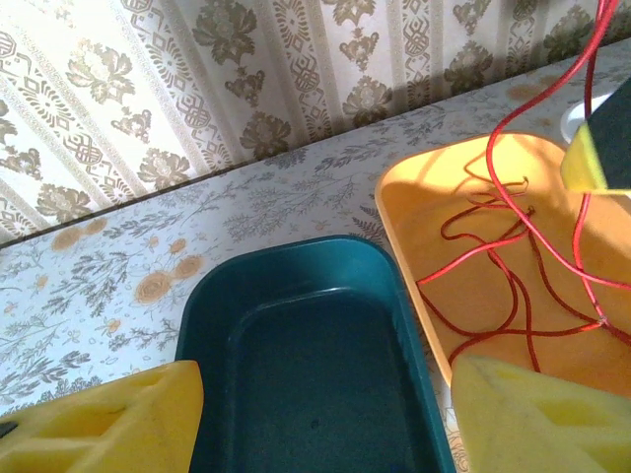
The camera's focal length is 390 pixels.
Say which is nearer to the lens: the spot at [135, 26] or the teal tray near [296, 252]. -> The teal tray near [296, 252].
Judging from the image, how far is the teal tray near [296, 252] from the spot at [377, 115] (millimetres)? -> 291 mm.
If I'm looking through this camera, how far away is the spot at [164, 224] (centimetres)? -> 46.7 cm.
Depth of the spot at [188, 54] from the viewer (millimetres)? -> 415 mm.
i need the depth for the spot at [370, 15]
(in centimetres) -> 43.0 cm.
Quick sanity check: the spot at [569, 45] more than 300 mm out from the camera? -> Yep.
